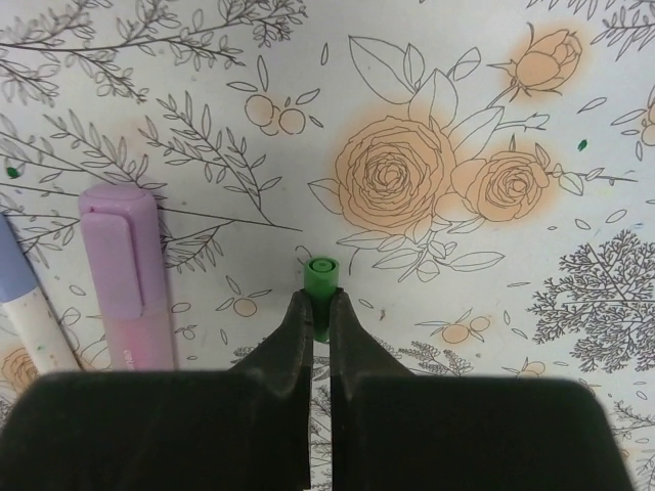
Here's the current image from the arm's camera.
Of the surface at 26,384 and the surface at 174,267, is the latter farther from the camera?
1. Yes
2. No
2
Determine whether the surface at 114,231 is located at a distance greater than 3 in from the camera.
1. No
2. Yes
2
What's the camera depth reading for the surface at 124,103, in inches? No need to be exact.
5 in.
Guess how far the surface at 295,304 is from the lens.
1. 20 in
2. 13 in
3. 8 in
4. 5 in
4
